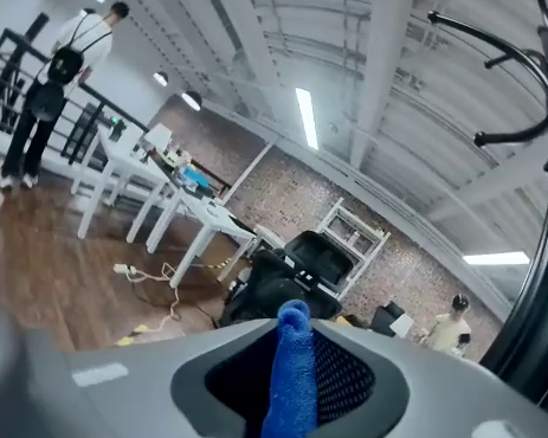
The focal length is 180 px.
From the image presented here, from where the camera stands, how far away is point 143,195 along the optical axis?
99.57 inches

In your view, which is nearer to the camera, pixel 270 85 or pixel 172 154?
pixel 172 154

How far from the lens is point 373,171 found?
3142mm

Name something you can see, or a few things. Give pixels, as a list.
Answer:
- blue cloth (284, 418)

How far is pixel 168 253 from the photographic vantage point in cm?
190.8

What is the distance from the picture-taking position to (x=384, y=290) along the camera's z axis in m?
2.756

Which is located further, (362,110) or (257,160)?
(257,160)

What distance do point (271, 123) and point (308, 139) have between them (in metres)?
1.537

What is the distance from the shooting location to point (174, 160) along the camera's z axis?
1991 millimetres

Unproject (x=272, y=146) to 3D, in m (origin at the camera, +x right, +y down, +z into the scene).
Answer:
(-0.047, -1.724, 4.109)

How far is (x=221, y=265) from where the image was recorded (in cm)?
253.9

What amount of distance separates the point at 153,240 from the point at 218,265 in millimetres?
1002

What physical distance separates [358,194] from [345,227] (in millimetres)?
717

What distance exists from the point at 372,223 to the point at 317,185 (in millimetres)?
1328

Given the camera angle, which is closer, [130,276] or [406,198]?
[130,276]

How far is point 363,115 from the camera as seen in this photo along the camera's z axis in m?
1.759

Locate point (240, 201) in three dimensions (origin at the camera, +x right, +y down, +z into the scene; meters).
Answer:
(-0.748, -0.389, 4.025)

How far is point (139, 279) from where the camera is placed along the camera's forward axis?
1282 mm
